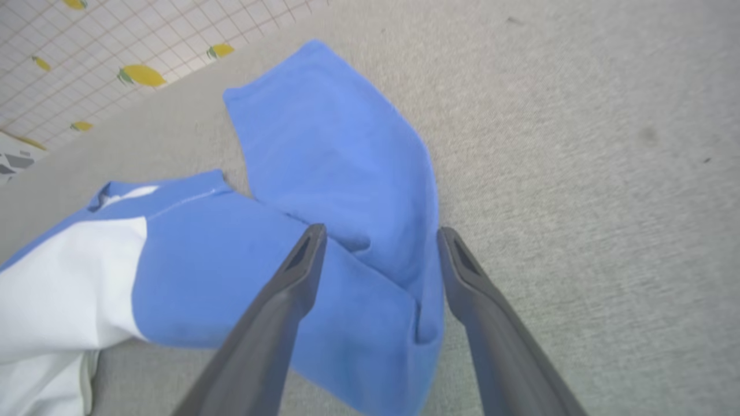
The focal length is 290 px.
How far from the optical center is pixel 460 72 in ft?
0.596

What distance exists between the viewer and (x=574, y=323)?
11.4cm

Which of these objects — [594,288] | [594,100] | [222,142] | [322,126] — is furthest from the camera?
[222,142]

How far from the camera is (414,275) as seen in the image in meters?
0.136

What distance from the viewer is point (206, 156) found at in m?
0.227

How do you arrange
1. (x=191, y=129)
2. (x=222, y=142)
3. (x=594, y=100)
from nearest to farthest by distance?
(x=594, y=100) < (x=222, y=142) < (x=191, y=129)

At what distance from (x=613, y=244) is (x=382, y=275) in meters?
0.100

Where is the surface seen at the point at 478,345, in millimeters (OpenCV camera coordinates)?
(27, 35, 71)

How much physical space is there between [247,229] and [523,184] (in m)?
0.153

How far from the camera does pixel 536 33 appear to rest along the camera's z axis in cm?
17.8

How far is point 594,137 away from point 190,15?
872mm

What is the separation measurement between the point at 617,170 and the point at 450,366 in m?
0.118

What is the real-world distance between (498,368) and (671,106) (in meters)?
0.165

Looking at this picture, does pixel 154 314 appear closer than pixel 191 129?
Yes

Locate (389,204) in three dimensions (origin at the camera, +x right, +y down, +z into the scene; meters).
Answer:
(0.010, -0.001, 0.148)

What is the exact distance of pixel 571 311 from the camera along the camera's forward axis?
11.5 cm

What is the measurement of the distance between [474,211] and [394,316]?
2.53 inches

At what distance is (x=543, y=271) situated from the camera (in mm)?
123

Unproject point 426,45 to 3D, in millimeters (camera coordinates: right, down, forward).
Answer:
(40, -117, 204)

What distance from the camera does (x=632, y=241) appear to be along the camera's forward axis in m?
0.117

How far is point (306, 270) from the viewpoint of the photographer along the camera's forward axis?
0.084 metres

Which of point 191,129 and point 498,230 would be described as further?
point 191,129

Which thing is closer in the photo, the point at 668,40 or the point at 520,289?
the point at 520,289
